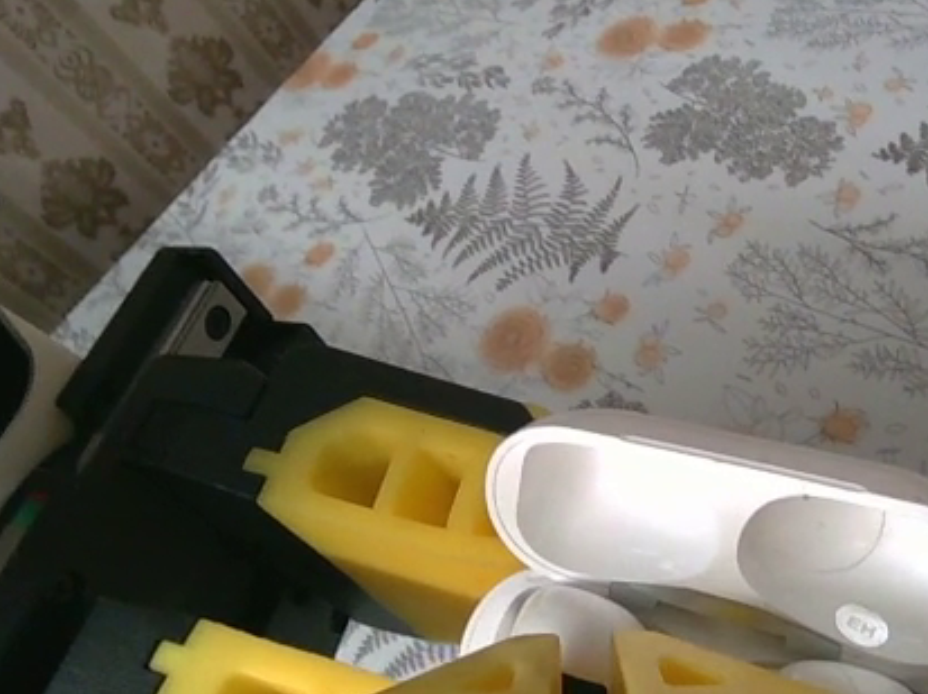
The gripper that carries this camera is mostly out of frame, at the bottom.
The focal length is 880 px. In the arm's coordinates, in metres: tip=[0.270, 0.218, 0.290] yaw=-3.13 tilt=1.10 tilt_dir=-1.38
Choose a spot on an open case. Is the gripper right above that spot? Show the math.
Open case: at (749, 551)
Where the gripper would land: (612, 692)
Gap right in the picture ≈ 0.019 m
Gap up in the picture ≈ 0.012 m
Picture right, in the arm's axes = (cos(yaw), sin(yaw)) = (cos(-3.13), sin(-3.13)) = (-1.000, -0.012)
Picture up, in the arm's axes = (-sin(yaw), cos(yaw)) = (0.012, -1.000)
Move = gap right * picture right + gap up * picture up = 0.019 * (-1.000, -0.012) + 0.012 * (0.012, -1.000) = (-0.019, -0.012) m
Target = tip + move = (0.270, 0.218) + (-0.019, -0.012) = (0.251, 0.206) m
Length of the move = sqrt((-0.019)^2 + (-0.012)^2) = 0.022 m
Lined up (within 0.02 m)? 0.022 >= 0.02, so no
